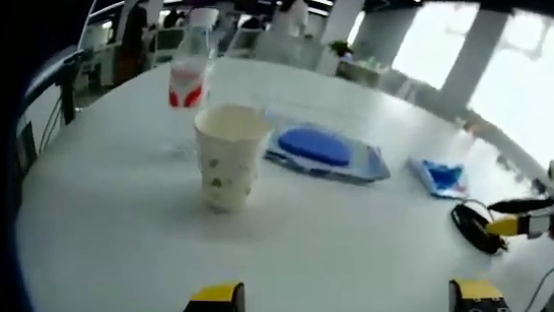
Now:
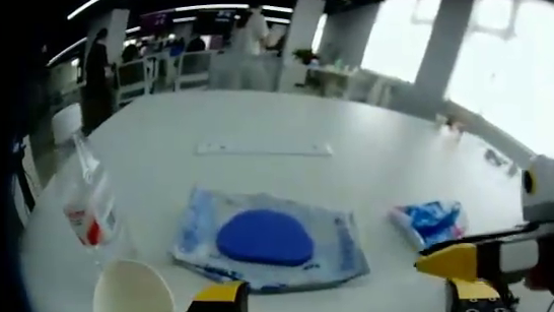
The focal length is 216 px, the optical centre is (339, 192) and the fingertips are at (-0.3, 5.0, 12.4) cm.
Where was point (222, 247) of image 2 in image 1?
[282, 144]
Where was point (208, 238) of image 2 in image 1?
[271, 137]
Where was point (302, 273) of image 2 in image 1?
[340, 169]
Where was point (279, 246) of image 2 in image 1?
[324, 150]
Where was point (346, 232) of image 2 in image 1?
[374, 154]
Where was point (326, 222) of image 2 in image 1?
[360, 146]
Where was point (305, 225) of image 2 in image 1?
[345, 144]
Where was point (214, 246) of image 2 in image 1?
[276, 143]
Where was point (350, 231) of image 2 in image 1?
[377, 155]
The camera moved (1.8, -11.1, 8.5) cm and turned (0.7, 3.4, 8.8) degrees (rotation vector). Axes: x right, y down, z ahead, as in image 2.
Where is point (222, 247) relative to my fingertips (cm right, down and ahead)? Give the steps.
Same point in image 1: (282, 144)
Lens distortion: too large to triangulate
Estimated depth ≈ 20.1 cm
Right of the camera ≈ -12.5 cm
Down from the camera ≈ 5.9 cm
Offset = (right, down, depth) − fingertips = (-12.5, 5.9, 20.1) − (-0.3, 5.0, 12.4) = (-12.2, 0.9, 7.7) cm
Between the fingers? no
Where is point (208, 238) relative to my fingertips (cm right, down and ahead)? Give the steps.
Same point in image 1: (271, 137)
Lens distortion: too large to triangulate
Estimated depth ≈ 20.4 cm
Right of the camera ≈ -14.6 cm
Down from the camera ≈ 5.1 cm
Offset = (right, down, depth) − fingertips = (-14.6, 5.1, 20.4) − (-0.3, 5.0, 12.4) = (-14.3, 0.1, 8.0) cm
Between the fingers? no
